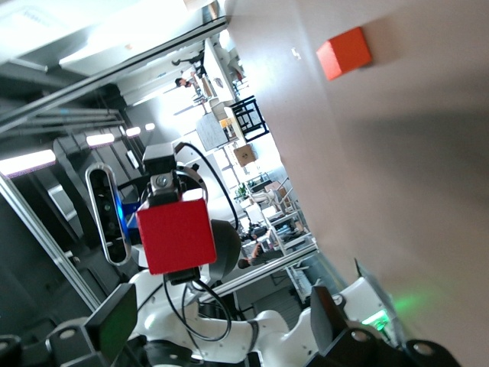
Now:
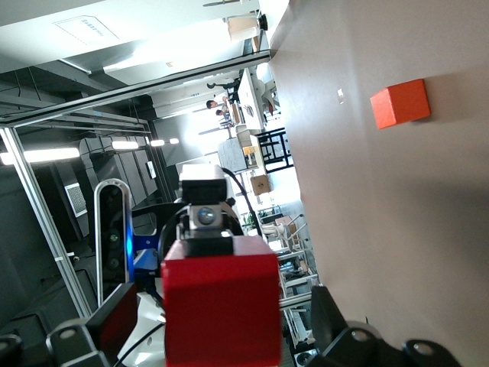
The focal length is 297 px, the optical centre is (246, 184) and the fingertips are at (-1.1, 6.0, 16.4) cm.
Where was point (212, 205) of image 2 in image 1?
[166, 173]
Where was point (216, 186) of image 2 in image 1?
[168, 160]
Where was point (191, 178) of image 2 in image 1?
[150, 157]
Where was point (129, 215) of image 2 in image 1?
[115, 190]
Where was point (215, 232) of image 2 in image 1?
[168, 190]
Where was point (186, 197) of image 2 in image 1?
[148, 171]
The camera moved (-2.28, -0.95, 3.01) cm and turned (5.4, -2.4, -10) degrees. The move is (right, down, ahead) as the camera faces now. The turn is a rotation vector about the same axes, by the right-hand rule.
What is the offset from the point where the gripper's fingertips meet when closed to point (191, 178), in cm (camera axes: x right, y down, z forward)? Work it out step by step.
In image 1: (150, 157)
Lens distortion: small
With the camera's turn undone = (150, 157) rotated by (-5.4, 2.4, 10) degrees = (168, 170)
Disparity in x = 168 - 191 = -23 px
Pixels from centre = 168 - 246 = -78 px
Depth = (focal length × move right - pixels from centre × move ahead) / disparity = (297 × (-2.28) - (-78) × 3.01) / (-23) = (-677.16 - (-234.78)) / (-23) = -442.38 / (-23) = 19.2 cm
Right of the camera = (x - centre x) × depth / focal length = (191 - 246) × 19.2 / 297 = -3.6 cm
Down from the camera = (y - centre y) × depth / focal length = (178 - 184) × 19.2 / 297 = -0.4 cm
Offset = (right, down, depth) - fingertips = (-3.6, -0.4, 19.2) - (-1.1, 6.0, 16.4) = (-2.5, -6.4, 2.8) cm
Between the fingers? no
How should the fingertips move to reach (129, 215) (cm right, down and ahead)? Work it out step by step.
In image 1: (115, 190)
Lens distortion: too large to triangulate
Estimated depth ≈ 27.9 cm
Right of the camera = (x - centre x) × depth / focal length = (129 - 246) × 27.9 / 297 = -11.0 cm
Down from the camera = (y - centre y) × depth / focal length = (215 - 184) × 27.9 / 297 = 2.9 cm
Offset = (right, down, depth) - fingertips = (-11.0, 2.9, 27.9) - (-1.1, 6.0, 16.4) = (-9.9, -3.1, 11.5) cm
Between the fingers? no
